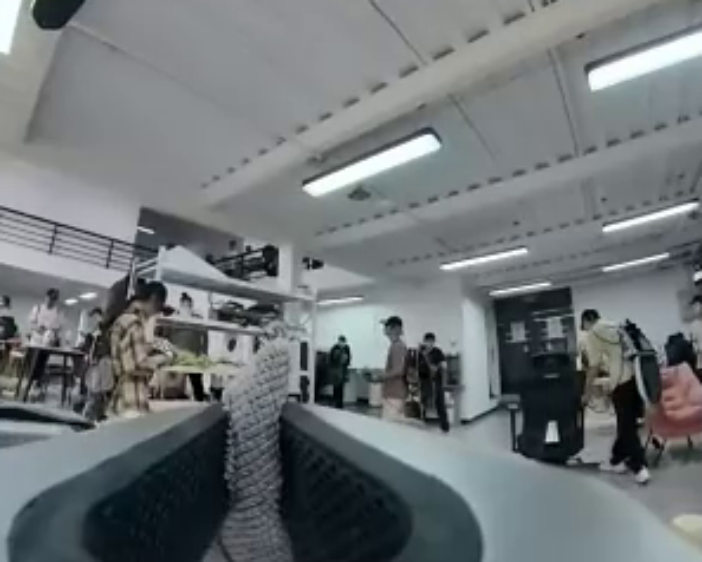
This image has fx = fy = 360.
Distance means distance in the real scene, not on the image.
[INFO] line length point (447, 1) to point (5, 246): 591 cm
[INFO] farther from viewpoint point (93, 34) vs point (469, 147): point (469, 147)
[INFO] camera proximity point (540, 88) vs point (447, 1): point (447, 1)
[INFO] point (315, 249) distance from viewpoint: 483 cm
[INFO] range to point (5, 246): 355 cm
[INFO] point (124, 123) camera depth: 238 cm
